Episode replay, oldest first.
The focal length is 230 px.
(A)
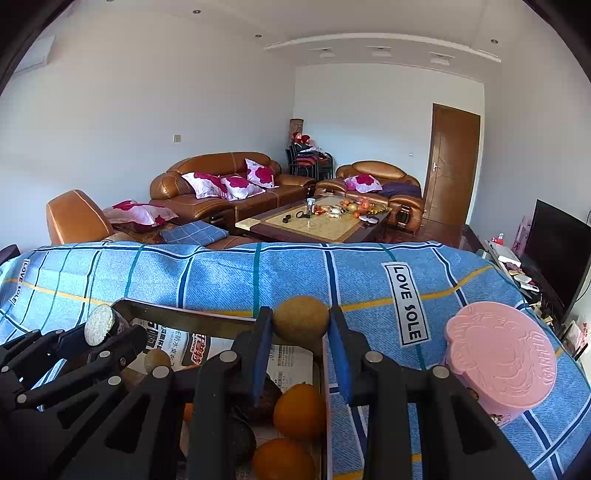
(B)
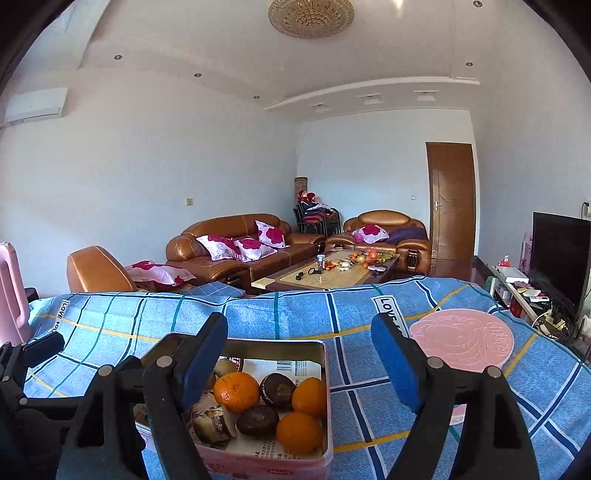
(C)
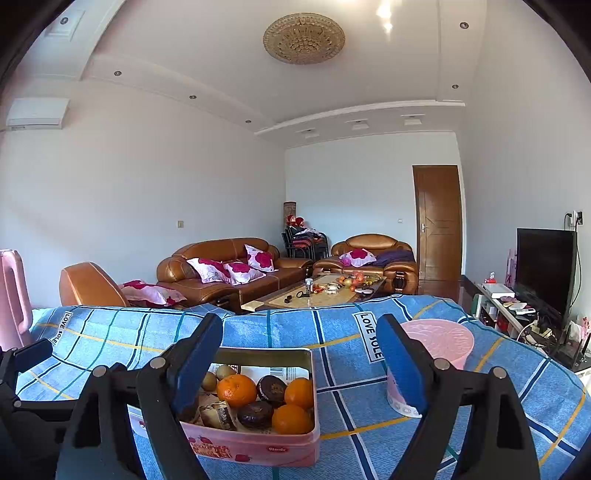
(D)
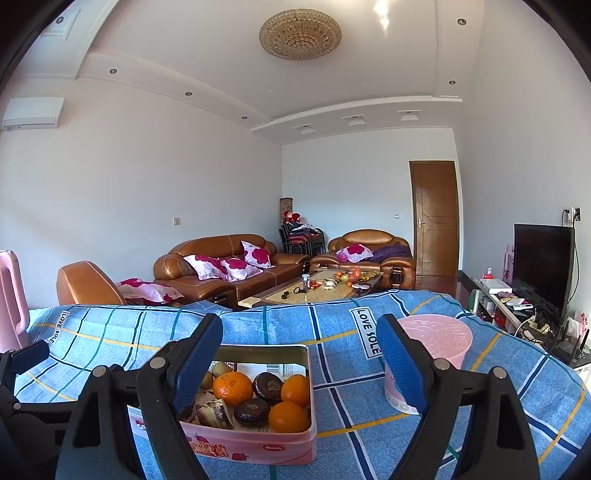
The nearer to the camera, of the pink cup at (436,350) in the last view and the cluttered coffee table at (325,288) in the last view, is the pink cup.
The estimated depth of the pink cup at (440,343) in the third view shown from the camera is 19 centimetres.
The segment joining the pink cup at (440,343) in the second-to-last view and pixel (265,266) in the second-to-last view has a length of 297 centimetres.
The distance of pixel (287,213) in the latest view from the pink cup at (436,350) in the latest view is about 420 centimetres.
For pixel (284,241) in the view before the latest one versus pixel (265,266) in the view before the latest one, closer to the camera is pixel (265,266) in the view before the latest one.
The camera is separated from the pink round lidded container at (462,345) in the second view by 14 centimetres.
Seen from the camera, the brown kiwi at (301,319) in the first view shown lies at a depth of 11 centimetres.
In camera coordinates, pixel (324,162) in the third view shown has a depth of 432 centimetres.
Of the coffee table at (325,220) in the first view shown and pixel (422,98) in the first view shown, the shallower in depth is the coffee table at (325,220) in the first view shown.
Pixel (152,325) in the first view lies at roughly 19 centimetres from the camera.
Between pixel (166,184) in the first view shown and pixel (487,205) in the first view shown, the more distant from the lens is pixel (487,205) in the first view shown.
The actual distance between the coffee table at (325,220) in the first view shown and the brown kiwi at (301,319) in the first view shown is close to 150 centimetres.
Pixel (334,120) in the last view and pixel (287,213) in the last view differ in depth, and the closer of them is pixel (334,120) in the last view.
